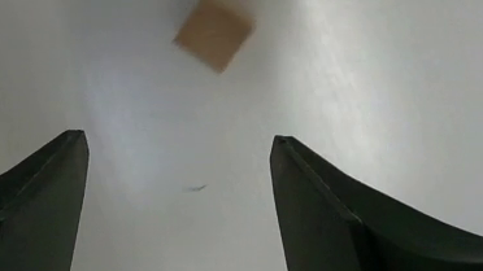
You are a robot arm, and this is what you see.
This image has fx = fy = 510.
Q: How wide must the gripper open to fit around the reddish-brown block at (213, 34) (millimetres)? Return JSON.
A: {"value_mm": 29}
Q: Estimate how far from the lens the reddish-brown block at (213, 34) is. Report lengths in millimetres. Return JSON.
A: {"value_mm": 248}
